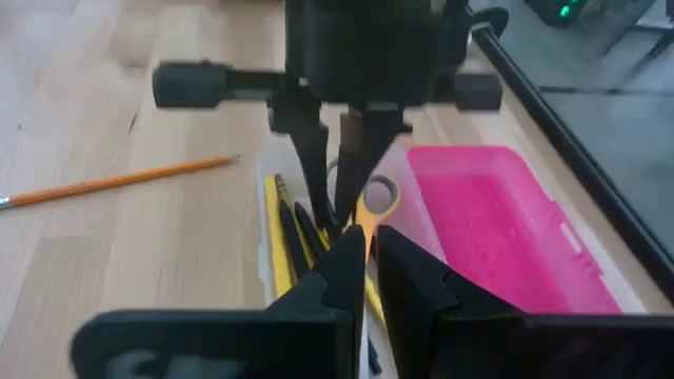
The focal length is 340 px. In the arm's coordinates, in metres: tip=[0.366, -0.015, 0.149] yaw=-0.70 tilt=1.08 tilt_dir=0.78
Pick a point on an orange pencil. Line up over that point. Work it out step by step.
Orange pencil: at (17, 200)
Going straight down, the gripper lands at: (312, 368)
Error right in the picture ≈ -0.230 m
Error up in the picture ≈ 0.102 m
Picture right, in the arm's axes = (cos(yaw), sin(yaw)) = (cos(-0.70), sin(-0.70)) = (0.765, -0.644)
Picture up, in the arm's axes = (-sin(yaw), cos(yaw)) = (0.644, 0.765)
Move = error right × picture right + error up × picture up = -0.230 × (0.765, -0.644) + 0.102 × (0.644, 0.765) = (-0.110, 0.226) m
Target = tip + move = (0.366, -0.015) + (-0.110, 0.226) = (0.256, 0.211) m
Length of the move = √((-0.110)² + 0.226²) = 0.251 m
Already lined up (within 0.02 m)? 0.251 ≥ 0.02, so no
